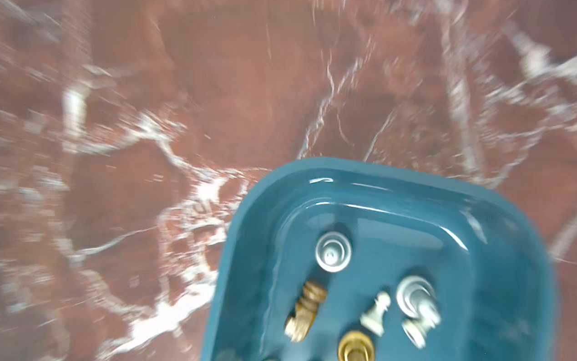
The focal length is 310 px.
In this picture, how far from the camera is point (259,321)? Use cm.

approximately 21.0 cm

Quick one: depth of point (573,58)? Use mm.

approximately 201 mm

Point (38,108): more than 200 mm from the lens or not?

yep

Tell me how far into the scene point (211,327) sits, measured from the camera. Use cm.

approximately 15.7 cm

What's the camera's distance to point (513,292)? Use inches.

approximately 5.8 in

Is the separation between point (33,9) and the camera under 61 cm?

yep

